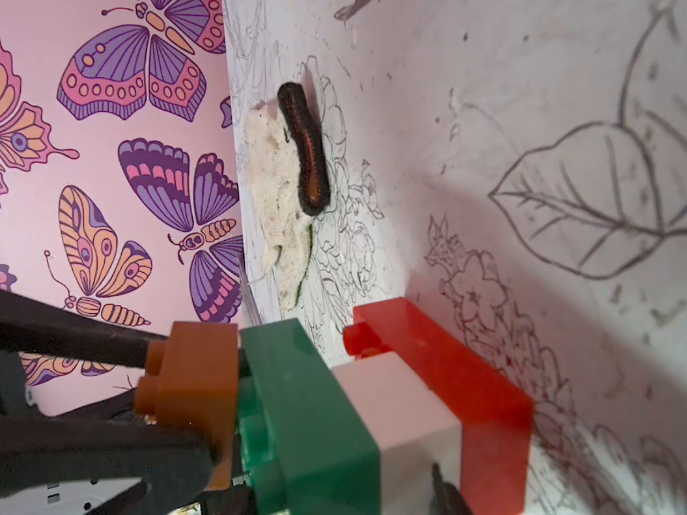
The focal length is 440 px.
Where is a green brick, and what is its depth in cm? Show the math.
Position in the image: (310, 447)
Edge pixels: (248, 470), (376, 445)
Size in pixels = sqrt((376 - 248)^2 + (470 - 445)^2) = 130 px
Physical size ≈ 2.6 cm
Depth = focal length * physical size / size in pixels = 440 * 2.6 / 130 = 8.8 cm
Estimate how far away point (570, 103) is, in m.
0.079
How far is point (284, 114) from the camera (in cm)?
22.5
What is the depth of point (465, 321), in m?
0.121
